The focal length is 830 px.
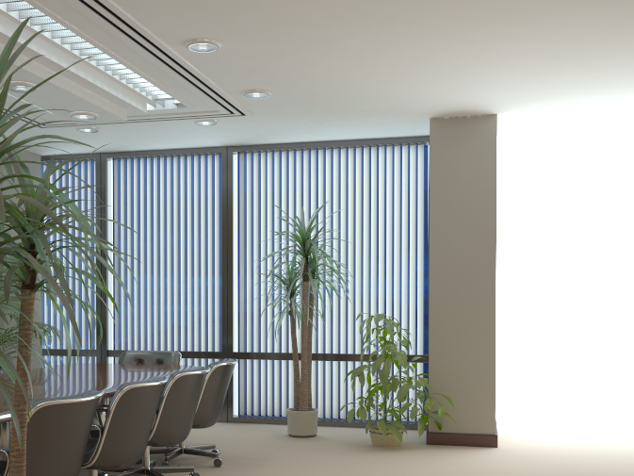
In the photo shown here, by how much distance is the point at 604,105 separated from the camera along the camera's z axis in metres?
7.54

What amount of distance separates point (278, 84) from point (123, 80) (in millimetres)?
1208

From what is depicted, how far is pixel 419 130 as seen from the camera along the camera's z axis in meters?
8.52

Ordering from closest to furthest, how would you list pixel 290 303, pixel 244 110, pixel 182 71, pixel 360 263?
pixel 182 71
pixel 244 110
pixel 290 303
pixel 360 263

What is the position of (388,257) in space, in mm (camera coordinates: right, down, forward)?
(753, 216, 8888)

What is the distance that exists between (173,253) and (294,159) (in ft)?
5.66

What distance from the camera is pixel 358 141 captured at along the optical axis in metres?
8.93

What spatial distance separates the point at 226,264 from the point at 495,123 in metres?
3.19

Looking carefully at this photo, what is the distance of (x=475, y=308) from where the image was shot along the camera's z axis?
7733 mm

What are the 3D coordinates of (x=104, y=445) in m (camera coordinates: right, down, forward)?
(-1.25, 1.22, 4.74)

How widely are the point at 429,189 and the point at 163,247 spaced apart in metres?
3.02

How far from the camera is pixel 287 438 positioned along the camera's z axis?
26.1ft

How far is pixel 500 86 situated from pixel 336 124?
1.85m

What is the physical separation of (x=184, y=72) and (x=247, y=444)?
11.3 ft

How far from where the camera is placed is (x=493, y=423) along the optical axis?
762 centimetres

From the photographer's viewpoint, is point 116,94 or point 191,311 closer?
point 116,94

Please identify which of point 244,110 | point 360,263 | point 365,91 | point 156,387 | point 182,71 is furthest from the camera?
point 360,263

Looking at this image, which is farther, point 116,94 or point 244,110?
point 244,110

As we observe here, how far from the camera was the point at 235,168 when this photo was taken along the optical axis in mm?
9300

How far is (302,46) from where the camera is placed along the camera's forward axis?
571cm

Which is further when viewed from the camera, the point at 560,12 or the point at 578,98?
the point at 578,98

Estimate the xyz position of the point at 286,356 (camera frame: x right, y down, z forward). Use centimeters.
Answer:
(-33, 129, 893)

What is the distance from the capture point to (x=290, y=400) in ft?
29.5
